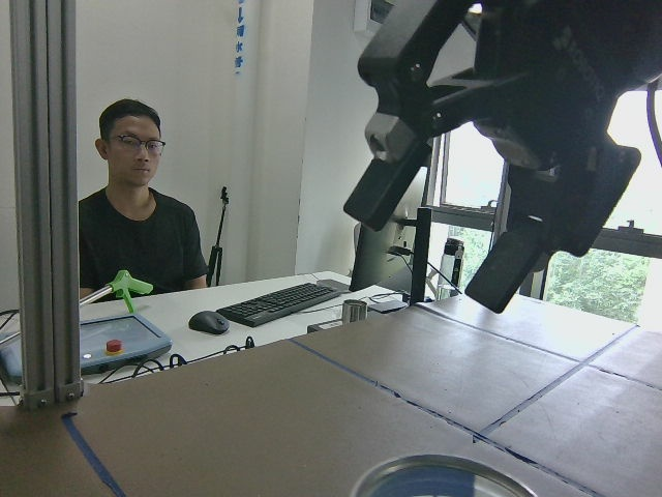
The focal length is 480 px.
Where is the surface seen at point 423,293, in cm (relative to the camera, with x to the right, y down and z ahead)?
(25.5, 11.7, 133.6)

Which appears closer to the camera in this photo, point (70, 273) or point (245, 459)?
point (245, 459)

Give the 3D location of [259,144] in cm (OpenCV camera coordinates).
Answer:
(-38.9, -57.4, 258.7)

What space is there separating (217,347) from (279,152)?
159.0 centimetres

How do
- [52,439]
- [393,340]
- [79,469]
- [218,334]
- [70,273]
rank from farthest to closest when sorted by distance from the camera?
1. [218,334]
2. [393,340]
3. [70,273]
4. [52,439]
5. [79,469]

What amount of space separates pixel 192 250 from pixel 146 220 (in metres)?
0.186

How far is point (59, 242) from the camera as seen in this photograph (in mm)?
569

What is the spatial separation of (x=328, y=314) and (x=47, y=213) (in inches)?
35.97

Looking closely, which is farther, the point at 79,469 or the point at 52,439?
the point at 52,439

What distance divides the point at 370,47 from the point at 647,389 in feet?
2.794

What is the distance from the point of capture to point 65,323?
1.951 feet

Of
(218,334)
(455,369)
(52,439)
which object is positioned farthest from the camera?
(218,334)

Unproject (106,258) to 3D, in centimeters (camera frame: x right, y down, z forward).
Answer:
(-67.1, 2.1, 143.3)

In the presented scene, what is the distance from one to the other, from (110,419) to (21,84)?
398 mm

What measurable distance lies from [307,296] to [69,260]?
0.938 m

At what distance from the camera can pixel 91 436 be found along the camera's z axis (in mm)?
556

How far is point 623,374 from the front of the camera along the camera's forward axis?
2.874 ft

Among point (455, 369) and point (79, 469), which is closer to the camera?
point (79, 469)

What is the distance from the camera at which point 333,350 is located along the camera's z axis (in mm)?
875

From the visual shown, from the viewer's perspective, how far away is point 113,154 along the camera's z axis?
1433 mm

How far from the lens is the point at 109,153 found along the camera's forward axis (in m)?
1.440

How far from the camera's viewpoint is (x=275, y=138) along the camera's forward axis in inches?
98.70

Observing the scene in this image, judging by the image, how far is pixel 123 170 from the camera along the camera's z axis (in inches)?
56.91
